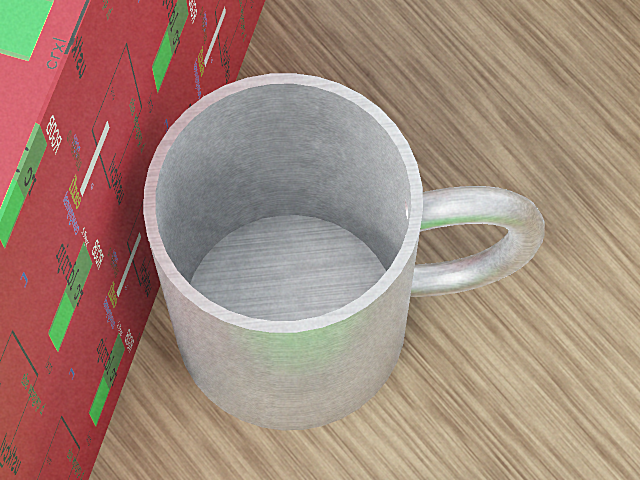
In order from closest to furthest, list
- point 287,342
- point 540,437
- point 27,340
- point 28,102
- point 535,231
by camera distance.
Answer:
point 28,102 < point 27,340 < point 287,342 < point 535,231 < point 540,437

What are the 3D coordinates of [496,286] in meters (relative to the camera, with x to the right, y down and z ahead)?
(0.055, 0.014, 0.526)

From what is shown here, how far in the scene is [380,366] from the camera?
1.602ft

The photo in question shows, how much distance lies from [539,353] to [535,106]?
83 mm

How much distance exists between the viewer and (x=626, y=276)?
1.728 ft

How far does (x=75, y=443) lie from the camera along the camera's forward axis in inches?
18.58

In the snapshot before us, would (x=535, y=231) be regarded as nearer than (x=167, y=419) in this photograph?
Yes

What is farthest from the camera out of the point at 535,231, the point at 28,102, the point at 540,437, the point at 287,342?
the point at 540,437

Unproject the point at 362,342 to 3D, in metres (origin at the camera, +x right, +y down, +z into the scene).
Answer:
(0.011, 0.027, 0.447)

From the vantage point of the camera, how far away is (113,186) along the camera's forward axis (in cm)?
42.9

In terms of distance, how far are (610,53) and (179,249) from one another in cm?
16.3

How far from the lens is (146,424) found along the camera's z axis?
0.51 meters

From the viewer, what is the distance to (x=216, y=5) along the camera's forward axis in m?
0.49

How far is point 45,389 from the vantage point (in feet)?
1.38

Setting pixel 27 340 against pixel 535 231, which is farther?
pixel 535 231

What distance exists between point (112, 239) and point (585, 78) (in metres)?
0.18

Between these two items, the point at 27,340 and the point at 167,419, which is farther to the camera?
the point at 167,419

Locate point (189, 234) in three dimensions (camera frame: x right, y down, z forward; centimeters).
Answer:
(-3.8, -0.2, 49.5)

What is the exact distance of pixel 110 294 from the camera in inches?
18.15

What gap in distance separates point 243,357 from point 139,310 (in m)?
0.07

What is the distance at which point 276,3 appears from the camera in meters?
0.56

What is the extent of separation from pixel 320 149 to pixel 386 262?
54 millimetres

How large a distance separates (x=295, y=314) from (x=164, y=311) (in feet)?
0.13
